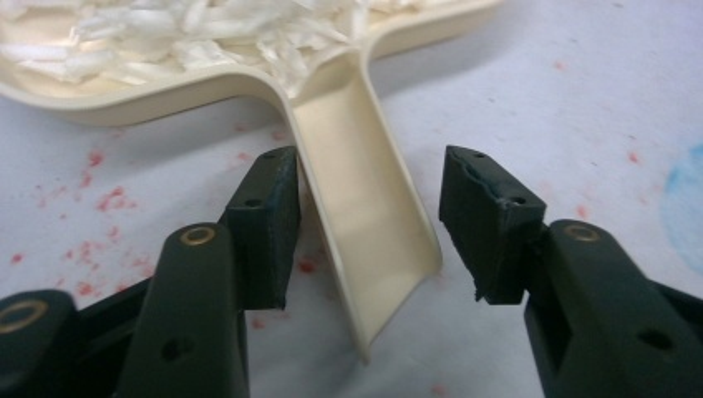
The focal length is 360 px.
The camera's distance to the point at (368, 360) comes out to 0.104 m.
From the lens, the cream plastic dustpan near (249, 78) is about 0.099 m away.
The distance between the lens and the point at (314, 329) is 0.105 m.
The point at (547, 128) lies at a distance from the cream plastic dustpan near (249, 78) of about 0.100 m.
